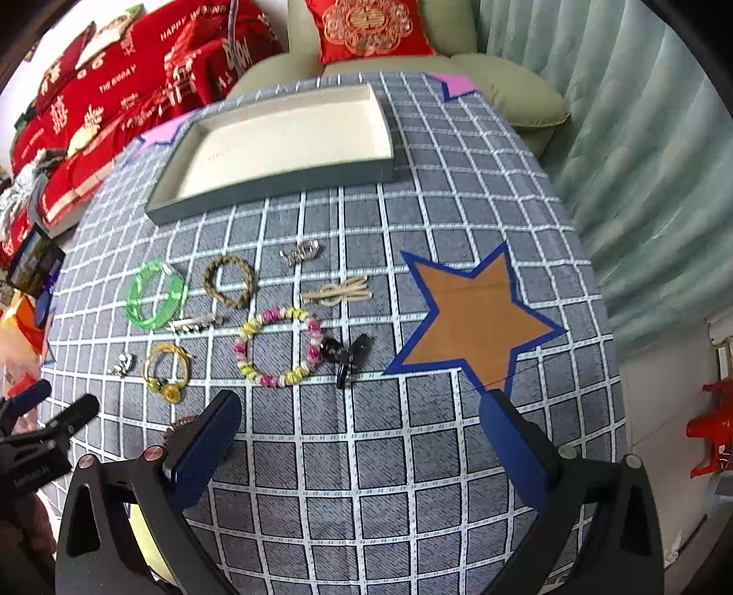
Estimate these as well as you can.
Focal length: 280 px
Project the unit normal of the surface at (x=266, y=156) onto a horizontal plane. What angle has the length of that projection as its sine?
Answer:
0 deg
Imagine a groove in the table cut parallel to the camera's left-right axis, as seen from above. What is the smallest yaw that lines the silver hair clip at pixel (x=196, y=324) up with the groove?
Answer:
9 deg
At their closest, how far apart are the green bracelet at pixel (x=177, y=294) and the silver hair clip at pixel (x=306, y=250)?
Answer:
10.0 cm
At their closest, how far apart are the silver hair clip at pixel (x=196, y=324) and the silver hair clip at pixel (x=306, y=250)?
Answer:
7.4 cm
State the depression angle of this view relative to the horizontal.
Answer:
66 deg
